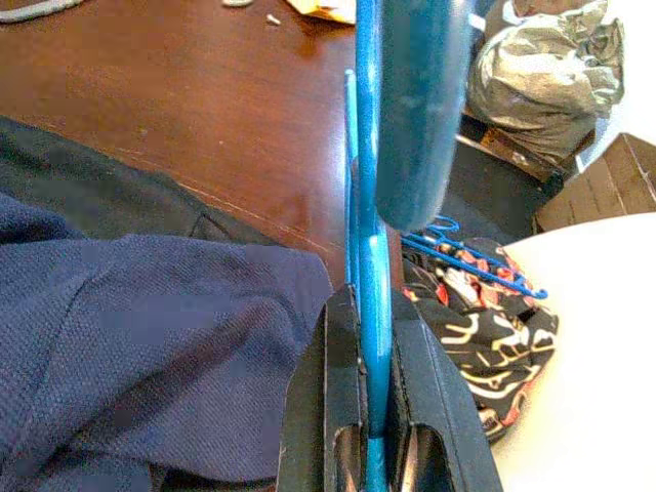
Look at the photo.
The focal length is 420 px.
Operator: Let me check the distance from the point at (224, 273) to the point at (70, 372). Measure in inches. A rough figure will do.
Robot: 3 inches
Operator: Say which is more distant from the camera: the point at (173, 244) or the point at (70, 372).
Robot: the point at (173, 244)
Operator: How far is the point at (93, 91) located from the point at (237, 325), in inches? A rough figure will do.
Robot: 8 inches
